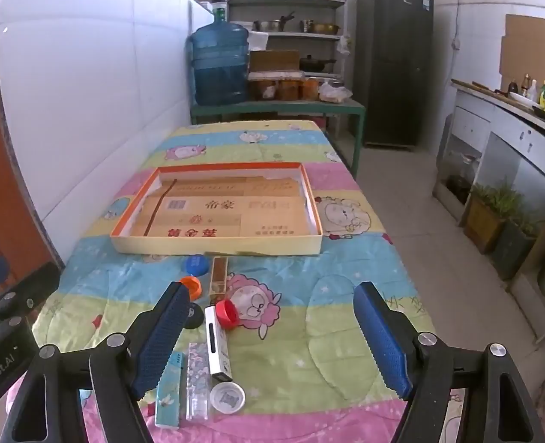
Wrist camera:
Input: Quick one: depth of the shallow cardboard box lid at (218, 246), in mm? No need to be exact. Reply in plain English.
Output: The shallow cardboard box lid at (218, 246) lies at roughly 339 millimetres from the camera.
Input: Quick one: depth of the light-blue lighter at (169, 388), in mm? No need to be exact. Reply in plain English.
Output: The light-blue lighter at (169, 388) lies at roughly 194 millimetres from the camera.
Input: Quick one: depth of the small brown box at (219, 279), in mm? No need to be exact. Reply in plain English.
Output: The small brown box at (219, 279) lies at roughly 297 millimetres from the camera.
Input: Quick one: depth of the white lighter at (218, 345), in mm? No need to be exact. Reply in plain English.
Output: The white lighter at (218, 345) lies at roughly 221 millimetres from the camera.
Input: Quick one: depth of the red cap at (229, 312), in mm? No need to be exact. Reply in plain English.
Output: The red cap at (229, 312) lies at roughly 256 millimetres from the camera.
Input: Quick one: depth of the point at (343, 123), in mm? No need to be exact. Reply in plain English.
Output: The point at (343, 123) lies at roughly 2335 millimetres from the camera.
